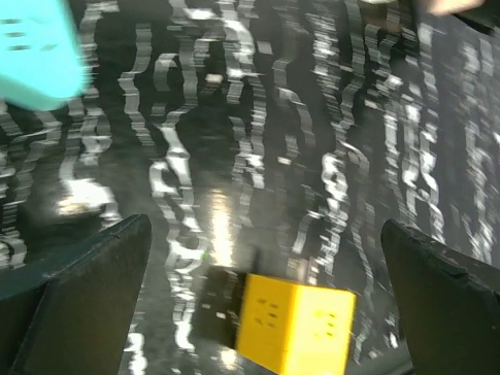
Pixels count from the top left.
The yellow cube lies at roughly 0.265 metres from the camera.
With respect to the fingers, the yellow cube is located on the right.
